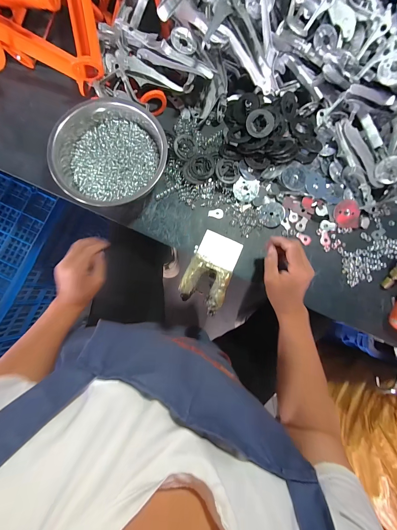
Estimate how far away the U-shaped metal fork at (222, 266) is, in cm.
41.3
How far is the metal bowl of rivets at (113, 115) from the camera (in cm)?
41.3
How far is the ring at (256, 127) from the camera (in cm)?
42.4
